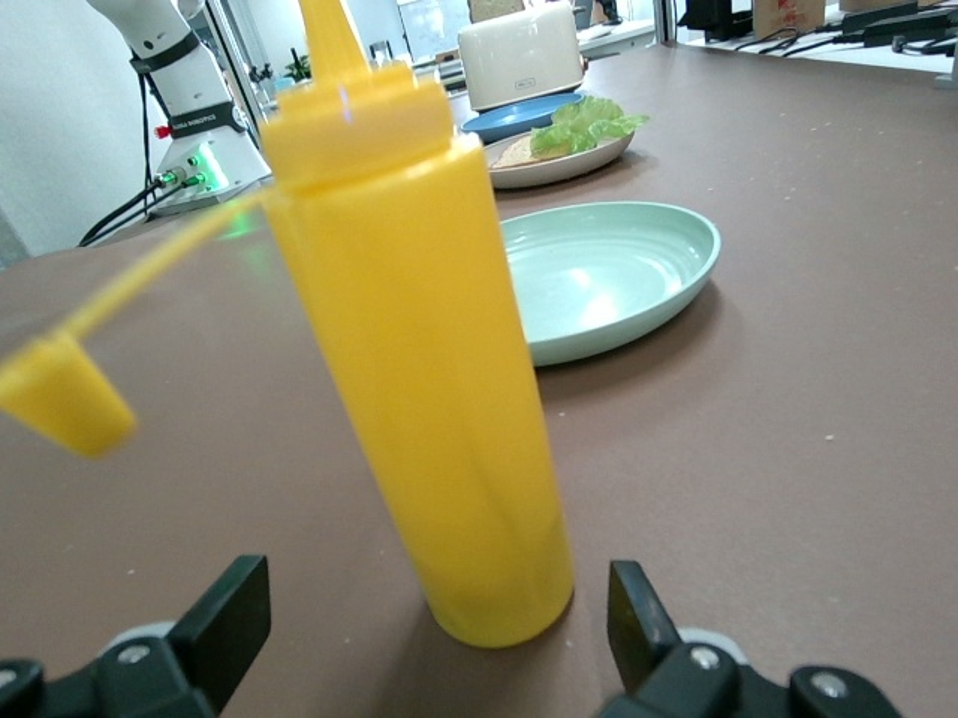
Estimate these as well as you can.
To bring the fingertips to the yellow squeeze bottle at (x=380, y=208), the gripper must move eight millimetres to the left, ninety-three millimetres up and fifty-one millimetres back.
In the gripper's forward direction, the gap from the tips to the mint-green plate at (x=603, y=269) measures two hundred fourteen millimetres.
For the fingers to line up with the mint-green plate, the hand should shift eighty-nine millimetres to the right.
